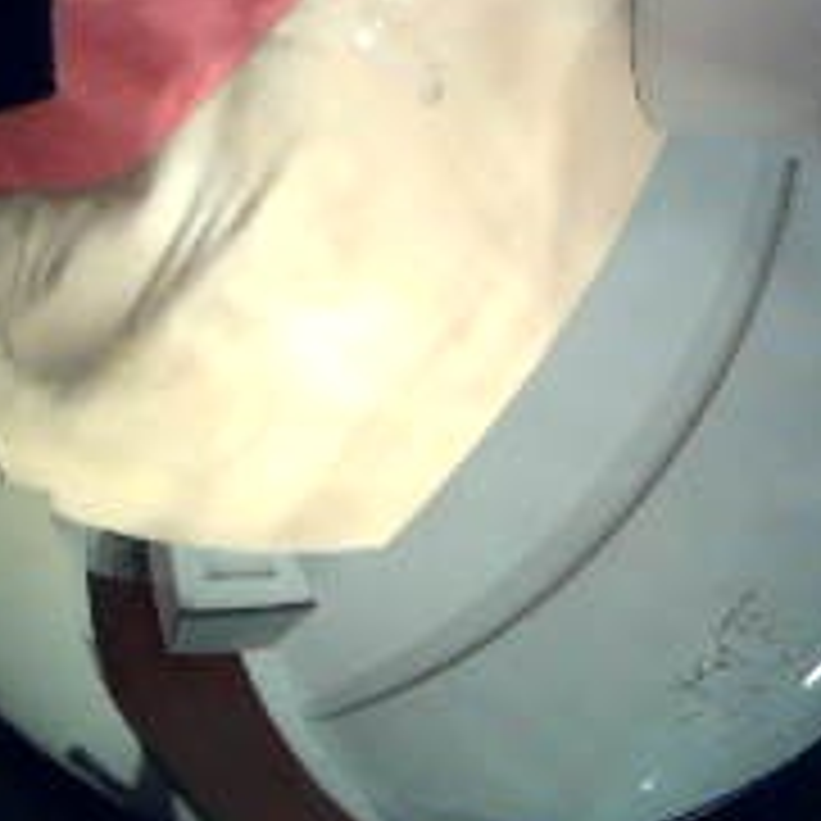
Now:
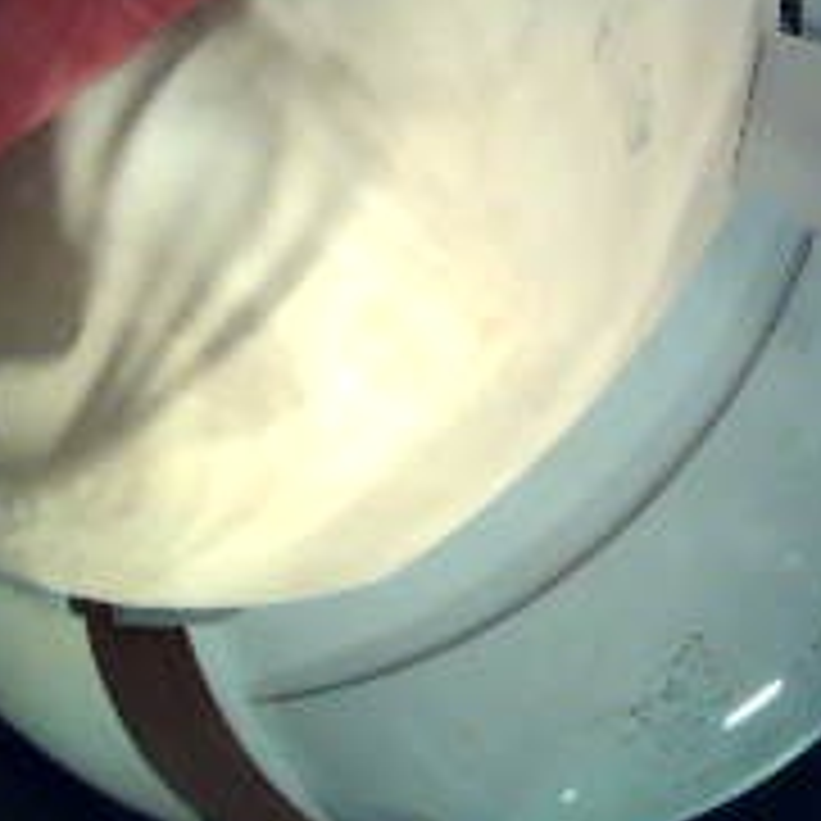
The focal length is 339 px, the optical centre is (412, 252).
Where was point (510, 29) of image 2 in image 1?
[288, 64]
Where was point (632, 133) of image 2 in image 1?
[429, 94]
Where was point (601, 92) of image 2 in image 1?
[377, 76]
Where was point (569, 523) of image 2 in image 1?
[594, 495]
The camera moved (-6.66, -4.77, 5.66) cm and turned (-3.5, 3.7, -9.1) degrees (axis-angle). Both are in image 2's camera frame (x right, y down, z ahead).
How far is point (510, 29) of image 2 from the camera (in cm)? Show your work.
In image 1: (288, 64)
Lens distortion: too large to triangulate
Depth by eye ≈ 6.2 cm
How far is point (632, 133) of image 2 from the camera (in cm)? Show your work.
In image 1: (429, 94)
Lens distortion: too large to triangulate
Depth by eye ≈ 10.5 cm
